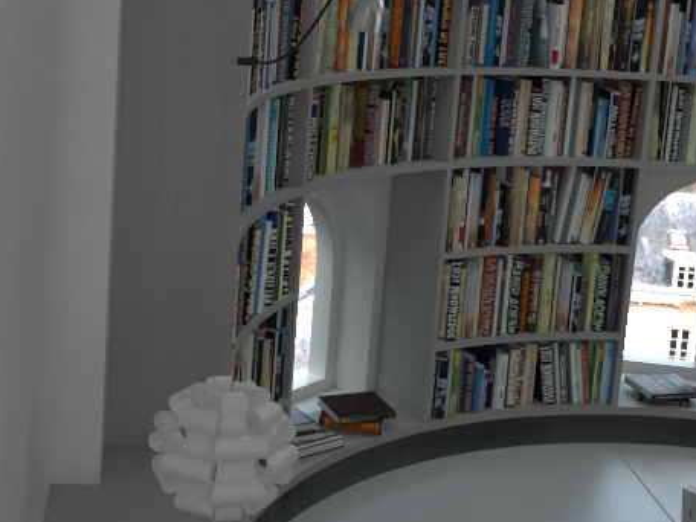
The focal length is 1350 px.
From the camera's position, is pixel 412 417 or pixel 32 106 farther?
pixel 412 417

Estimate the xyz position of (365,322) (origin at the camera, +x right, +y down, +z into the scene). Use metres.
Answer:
(0.08, 0.26, 5.85)

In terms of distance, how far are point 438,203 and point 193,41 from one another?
2018 mm

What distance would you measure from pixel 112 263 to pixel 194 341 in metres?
0.33

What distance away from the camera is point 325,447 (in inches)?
209

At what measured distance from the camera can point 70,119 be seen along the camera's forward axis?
134 inches

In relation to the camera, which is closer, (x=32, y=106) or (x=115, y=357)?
(x=32, y=106)

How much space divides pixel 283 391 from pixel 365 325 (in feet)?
3.30

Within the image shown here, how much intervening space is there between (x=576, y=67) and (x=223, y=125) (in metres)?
2.35

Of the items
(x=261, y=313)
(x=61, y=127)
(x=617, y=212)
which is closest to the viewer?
(x=61, y=127)

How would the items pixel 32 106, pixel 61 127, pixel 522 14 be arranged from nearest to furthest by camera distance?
pixel 32 106, pixel 61 127, pixel 522 14

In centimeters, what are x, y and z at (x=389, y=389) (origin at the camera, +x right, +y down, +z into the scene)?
(18, 55, 585)

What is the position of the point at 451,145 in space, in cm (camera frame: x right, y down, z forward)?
(41, -46, 539)

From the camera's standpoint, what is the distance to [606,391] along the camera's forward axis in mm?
6048

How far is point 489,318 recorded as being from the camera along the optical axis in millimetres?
5753

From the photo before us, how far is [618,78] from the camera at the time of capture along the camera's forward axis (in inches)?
235

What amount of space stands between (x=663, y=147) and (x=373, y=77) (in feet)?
5.07

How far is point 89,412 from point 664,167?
3.08 metres

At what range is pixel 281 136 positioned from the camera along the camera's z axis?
463 centimetres

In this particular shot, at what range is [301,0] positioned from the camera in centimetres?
452

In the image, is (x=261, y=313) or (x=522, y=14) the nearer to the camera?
(x=261, y=313)

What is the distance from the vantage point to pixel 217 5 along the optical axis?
3.63 meters

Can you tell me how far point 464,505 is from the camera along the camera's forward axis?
17.5 feet
